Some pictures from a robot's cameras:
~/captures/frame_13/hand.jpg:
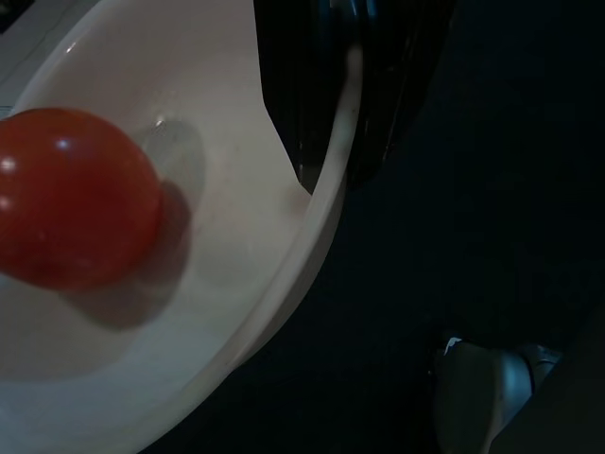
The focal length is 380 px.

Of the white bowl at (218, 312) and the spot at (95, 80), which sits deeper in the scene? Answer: the spot at (95, 80)
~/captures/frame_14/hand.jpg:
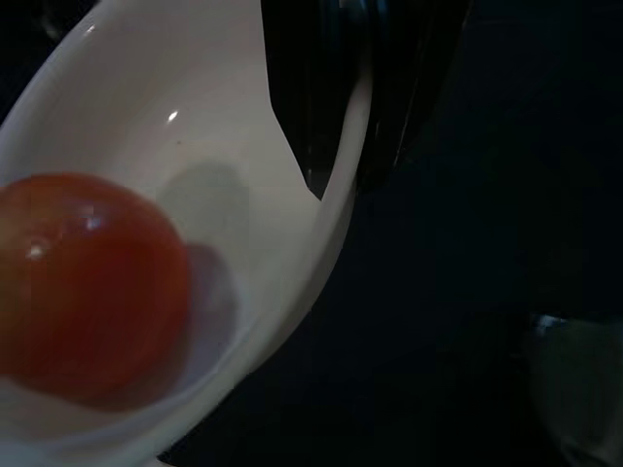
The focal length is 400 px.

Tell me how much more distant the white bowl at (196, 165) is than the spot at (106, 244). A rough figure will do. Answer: 36 mm
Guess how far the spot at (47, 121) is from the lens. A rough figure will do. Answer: 141 mm
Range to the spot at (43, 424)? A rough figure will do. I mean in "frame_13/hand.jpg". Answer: 121 mm
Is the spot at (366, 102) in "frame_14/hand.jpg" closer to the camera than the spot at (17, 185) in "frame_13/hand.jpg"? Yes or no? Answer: yes
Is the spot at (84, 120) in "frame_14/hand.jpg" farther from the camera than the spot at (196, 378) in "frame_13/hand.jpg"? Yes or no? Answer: yes
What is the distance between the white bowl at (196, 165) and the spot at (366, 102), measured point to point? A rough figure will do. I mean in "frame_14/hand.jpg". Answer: 95 mm
